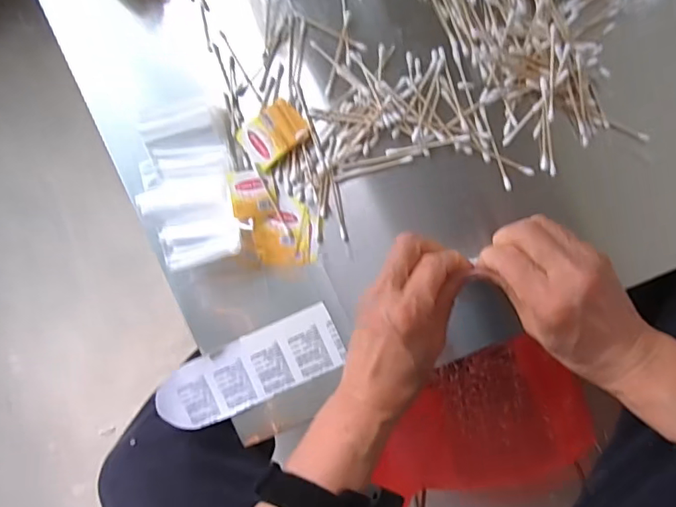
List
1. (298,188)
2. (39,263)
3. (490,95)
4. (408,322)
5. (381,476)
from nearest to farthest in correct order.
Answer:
(408,322)
(490,95)
(298,188)
(381,476)
(39,263)

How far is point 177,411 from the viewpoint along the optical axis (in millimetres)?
489

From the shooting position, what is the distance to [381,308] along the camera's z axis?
32.2 centimetres

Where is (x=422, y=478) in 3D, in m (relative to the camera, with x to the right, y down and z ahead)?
(0.136, 0.359, 0.786)

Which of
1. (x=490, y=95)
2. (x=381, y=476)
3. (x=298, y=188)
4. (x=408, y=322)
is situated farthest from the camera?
(x=381, y=476)

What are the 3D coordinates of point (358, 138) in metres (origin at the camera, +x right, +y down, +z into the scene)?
(0.019, -0.098, 0.445)

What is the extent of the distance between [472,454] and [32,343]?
2.814ft

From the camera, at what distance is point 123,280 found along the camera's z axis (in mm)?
1053

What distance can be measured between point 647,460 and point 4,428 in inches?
46.16

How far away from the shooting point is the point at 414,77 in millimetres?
434

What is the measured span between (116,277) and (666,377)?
992 millimetres

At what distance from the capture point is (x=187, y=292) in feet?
1.62

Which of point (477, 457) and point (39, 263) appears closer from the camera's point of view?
point (477, 457)

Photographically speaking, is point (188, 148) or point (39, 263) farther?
point (39, 263)

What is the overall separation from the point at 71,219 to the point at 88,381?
1.046ft

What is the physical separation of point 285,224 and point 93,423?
2.705 ft

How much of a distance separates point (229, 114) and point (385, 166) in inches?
5.90

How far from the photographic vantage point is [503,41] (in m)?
0.41

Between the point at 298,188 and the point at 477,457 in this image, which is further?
the point at 477,457

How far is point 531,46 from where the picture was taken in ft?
1.33

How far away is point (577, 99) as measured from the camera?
39.8 cm

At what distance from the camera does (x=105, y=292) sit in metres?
1.05

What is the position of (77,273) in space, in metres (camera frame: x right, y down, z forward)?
(-0.503, 0.042, 1.044)
